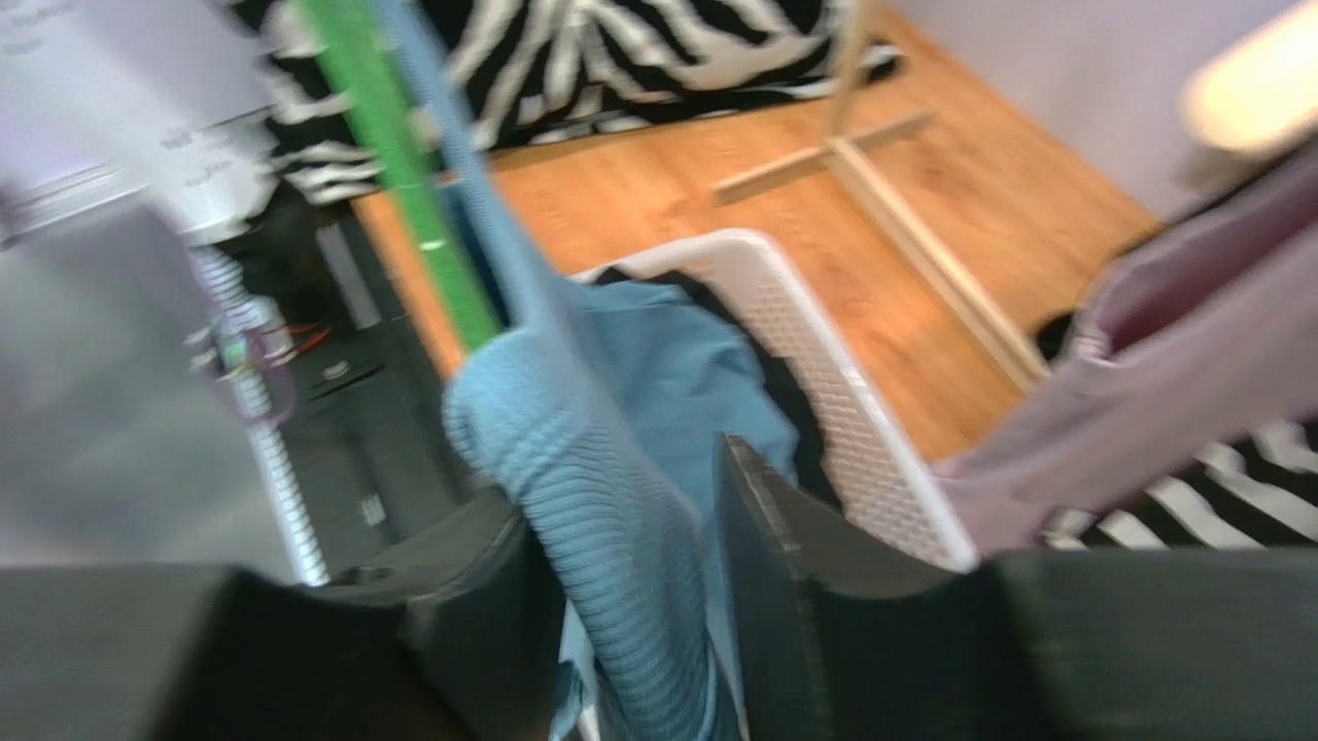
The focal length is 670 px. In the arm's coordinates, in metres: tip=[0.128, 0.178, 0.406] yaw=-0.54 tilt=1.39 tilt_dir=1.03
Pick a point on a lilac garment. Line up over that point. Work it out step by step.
Lilac garment: pixel (1187, 363)
Where the gripper would land: (650, 651)
Offset right in the image ≈ 0.210 m
Offset up in the image ≈ 0.070 m
Image right, in the arm's axes = (cos(yaw), sin(yaw)) = (cos(-0.54), sin(-0.54)) = (0.858, -0.514)
Image up, in the arm's axes = (-sin(yaw), cos(yaw)) = (0.514, 0.858)
Move = offset right · image right + offset up · image up = 0.210 · (0.858, -0.514) + 0.070 · (0.514, 0.858) = (0.216, -0.048) m
Target = tip + move = (0.128, 0.178) + (0.216, -0.048) = (0.344, 0.130) m
Distance to move = √(0.216² + (-0.048)²) = 0.221 m
Lined up before moving (within 0.02 m)? 0.221 ≥ 0.02, so no
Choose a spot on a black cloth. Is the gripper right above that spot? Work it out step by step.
Black cloth: pixel (770, 363)
Where the gripper would land: (650, 651)
Offset right in the image ≈ 0.093 m
Offset up in the image ≈ 0.200 m
Image right, in the arm's axes = (cos(yaw), sin(yaw)) = (cos(-0.54), sin(-0.54)) = (0.858, -0.514)
Image up, in the arm's axes = (-sin(yaw), cos(yaw)) = (0.514, 0.858)
Move = offset right · image right + offset up · image up = 0.093 · (0.858, -0.514) + 0.200 · (0.514, 0.858) = (0.183, 0.124) m
Target = tip + move = (0.128, 0.178) + (0.183, 0.124) = (0.311, 0.302) m
Distance to move = √(0.183² + 0.124²) = 0.221 m
Lined up (within 0.02 m)? 0.221 ≥ 0.02, so no
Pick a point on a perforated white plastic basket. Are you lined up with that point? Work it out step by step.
Perforated white plastic basket: pixel (899, 507)
Where the gripper would land: (650, 651)
Offset right in the image ≈ 0.176 m
Offset up in the image ≈ 0.086 m
Image right, in the arm's axes = (cos(yaw), sin(yaw)) = (cos(-0.54), sin(-0.54)) = (0.858, -0.514)
Image up, in the arm's axes = (-sin(yaw), cos(yaw)) = (0.514, 0.858)
Move = offset right · image right + offset up · image up = 0.176 · (0.858, -0.514) + 0.086 · (0.514, 0.858) = (0.195, -0.017) m
Target = tip + move = (0.128, 0.178) + (0.195, -0.017) = (0.323, 0.161) m
Distance to move = √(0.195² + (-0.017)²) = 0.196 m
Lined up (within 0.02 m)? 0.196 ≥ 0.02, so no
